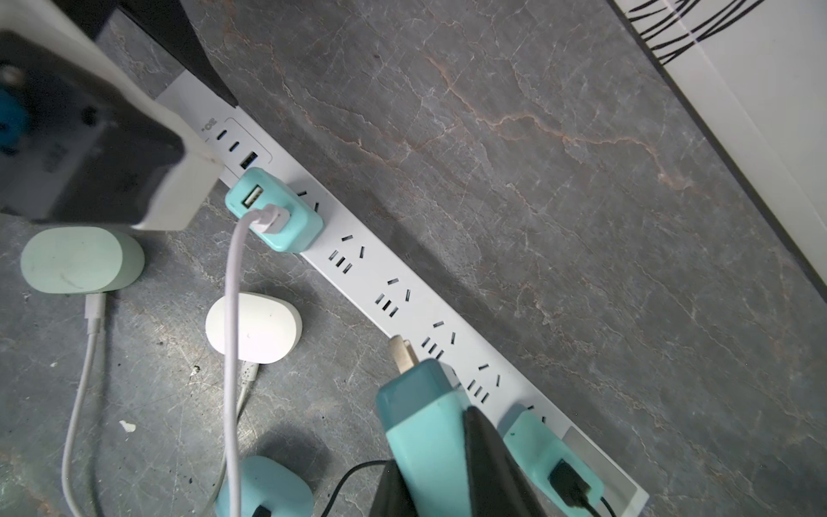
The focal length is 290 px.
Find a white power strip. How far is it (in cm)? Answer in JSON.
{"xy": [349, 255], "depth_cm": 19.8}
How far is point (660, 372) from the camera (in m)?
0.294
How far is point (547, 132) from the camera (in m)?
0.266
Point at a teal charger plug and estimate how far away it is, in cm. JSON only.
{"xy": [259, 189], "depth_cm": 16.0}
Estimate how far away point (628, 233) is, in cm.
29.7
